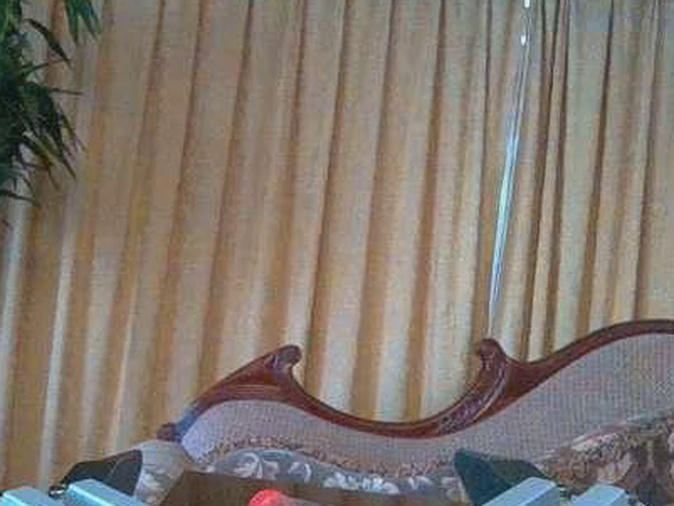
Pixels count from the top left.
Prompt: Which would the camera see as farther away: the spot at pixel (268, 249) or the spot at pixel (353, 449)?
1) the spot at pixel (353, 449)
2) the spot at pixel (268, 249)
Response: 2)

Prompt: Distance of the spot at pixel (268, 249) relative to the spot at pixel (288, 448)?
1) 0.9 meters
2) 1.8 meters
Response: 1)

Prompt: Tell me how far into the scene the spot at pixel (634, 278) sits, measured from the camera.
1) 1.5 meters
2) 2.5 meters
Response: 2)

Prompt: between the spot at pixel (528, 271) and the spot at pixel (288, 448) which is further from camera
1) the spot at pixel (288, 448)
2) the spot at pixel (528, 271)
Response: 2)

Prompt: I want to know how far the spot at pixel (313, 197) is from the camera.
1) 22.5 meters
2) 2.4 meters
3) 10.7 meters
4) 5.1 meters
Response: 2)

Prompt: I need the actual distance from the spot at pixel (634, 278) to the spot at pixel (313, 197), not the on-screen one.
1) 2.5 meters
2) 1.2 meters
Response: 2)

